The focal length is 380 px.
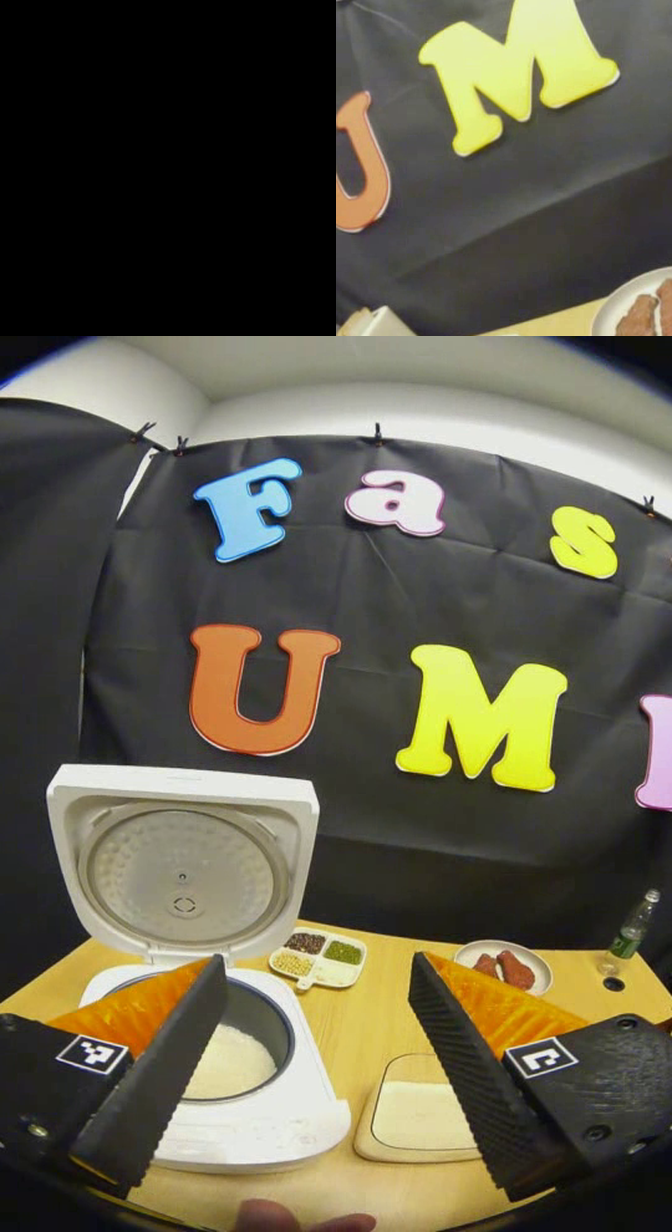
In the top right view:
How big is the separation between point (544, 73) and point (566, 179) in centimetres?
22.9

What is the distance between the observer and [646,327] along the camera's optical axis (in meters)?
0.448

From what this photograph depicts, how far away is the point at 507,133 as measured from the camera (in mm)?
732

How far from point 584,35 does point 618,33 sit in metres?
0.062

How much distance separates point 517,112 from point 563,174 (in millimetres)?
165

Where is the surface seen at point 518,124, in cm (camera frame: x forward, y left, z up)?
(72.0, -2.5, 9.3)

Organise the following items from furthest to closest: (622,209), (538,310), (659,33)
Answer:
(538,310) → (622,209) → (659,33)

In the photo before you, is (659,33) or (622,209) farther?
(622,209)

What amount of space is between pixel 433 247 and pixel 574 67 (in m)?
0.513

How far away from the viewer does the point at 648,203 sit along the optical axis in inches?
24.91

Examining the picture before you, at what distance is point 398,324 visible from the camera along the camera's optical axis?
0.767 meters

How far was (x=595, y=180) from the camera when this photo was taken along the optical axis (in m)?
0.666

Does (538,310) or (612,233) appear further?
(538,310)

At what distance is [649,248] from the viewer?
2.119 ft

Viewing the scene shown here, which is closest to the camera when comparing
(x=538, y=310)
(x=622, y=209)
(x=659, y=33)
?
(x=659, y=33)

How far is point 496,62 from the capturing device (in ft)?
2.404

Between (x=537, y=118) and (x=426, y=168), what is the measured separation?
271mm

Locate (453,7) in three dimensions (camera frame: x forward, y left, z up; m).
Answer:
(0.757, 0.161, 0.386)

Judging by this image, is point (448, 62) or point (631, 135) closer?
point (631, 135)

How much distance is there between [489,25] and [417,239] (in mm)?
522

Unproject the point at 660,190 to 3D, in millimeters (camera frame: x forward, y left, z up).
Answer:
(619, -278, -43)

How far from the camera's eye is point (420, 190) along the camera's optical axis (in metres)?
0.823

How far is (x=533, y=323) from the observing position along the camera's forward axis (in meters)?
0.672
